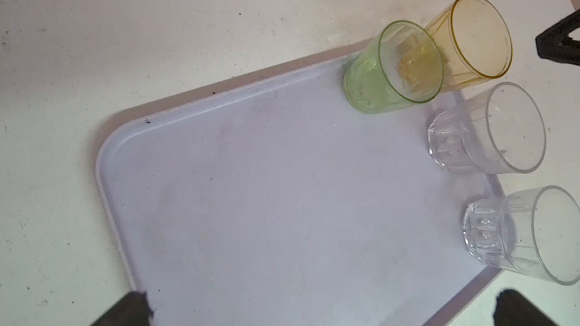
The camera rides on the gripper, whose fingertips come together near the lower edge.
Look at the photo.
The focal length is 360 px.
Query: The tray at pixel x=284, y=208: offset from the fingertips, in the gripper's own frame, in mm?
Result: Shift 29 millimetres to the left, 126 millimetres down and 185 millimetres forward.
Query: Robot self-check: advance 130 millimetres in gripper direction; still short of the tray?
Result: Yes
